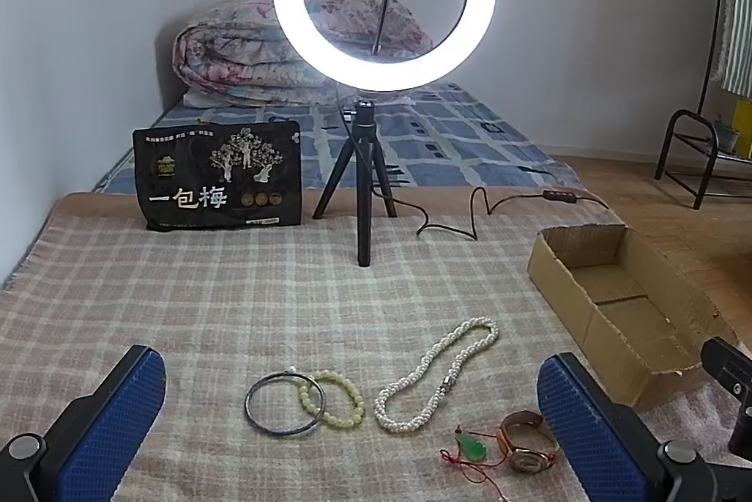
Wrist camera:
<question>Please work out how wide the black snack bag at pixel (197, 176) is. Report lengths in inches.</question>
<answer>roughly 5.7 in</answer>
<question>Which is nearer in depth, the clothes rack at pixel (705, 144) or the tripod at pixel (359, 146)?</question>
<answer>That's the tripod.</answer>
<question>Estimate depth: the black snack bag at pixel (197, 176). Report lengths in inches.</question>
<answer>Depth: 23.6 in.</answer>
